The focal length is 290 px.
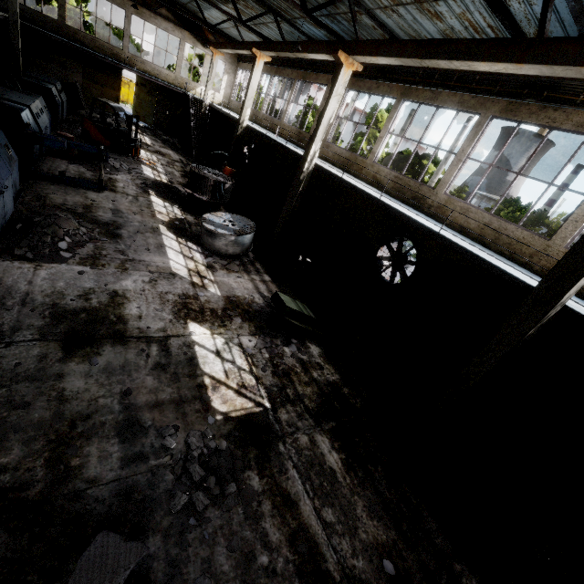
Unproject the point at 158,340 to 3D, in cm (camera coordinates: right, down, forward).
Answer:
(-297, 108, 649)

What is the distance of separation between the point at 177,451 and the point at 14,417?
2.38 m

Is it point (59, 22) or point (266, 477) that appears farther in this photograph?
point (59, 22)

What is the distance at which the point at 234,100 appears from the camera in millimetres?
27891

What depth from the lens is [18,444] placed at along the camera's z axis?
403cm

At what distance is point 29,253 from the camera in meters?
7.27

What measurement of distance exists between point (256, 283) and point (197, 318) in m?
3.14

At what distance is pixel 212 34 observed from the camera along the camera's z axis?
25688 millimetres

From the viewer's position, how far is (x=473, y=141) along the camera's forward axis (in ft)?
32.3

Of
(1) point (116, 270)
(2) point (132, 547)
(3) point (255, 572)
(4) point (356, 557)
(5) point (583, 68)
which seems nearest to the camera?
(2) point (132, 547)

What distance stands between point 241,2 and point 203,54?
3717 centimetres

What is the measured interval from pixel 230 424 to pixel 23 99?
15.5 meters

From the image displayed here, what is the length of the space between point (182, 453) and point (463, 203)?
35.6ft

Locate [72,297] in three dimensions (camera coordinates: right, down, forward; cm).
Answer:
(-497, 11, 661)

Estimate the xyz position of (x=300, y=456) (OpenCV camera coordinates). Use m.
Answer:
(0.16, 3.08, 5.46)

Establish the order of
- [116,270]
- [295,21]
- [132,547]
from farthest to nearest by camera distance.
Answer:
1. [295,21]
2. [116,270]
3. [132,547]

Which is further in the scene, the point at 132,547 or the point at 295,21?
the point at 295,21

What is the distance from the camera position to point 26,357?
5082 mm

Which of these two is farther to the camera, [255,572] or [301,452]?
[301,452]

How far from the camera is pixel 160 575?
3.50 m

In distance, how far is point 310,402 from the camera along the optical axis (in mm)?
6648

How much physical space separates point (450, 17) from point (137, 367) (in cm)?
1332

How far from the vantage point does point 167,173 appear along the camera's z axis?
17297 mm
